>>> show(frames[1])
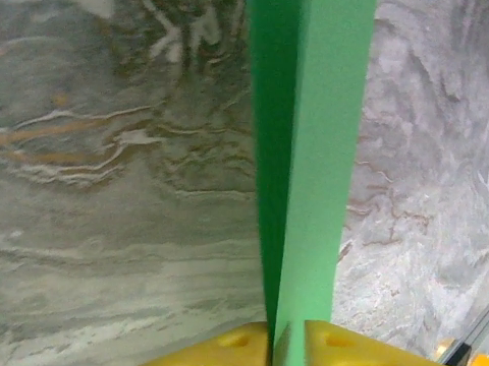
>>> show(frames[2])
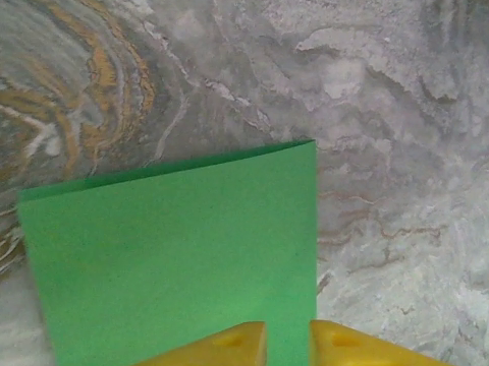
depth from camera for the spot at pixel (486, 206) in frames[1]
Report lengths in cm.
34.8 cm
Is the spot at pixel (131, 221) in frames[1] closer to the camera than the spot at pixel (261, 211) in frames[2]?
yes
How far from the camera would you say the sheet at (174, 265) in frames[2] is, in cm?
12.9 cm
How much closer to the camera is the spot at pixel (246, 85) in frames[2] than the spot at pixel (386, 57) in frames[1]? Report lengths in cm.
2.9 cm
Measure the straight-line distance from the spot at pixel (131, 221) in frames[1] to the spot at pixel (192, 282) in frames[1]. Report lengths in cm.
3.1 cm
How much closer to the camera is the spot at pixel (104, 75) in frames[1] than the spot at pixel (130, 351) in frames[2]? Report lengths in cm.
3.9 cm
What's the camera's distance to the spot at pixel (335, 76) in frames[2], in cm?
15.5 cm
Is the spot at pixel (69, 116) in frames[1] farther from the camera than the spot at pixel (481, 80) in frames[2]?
no
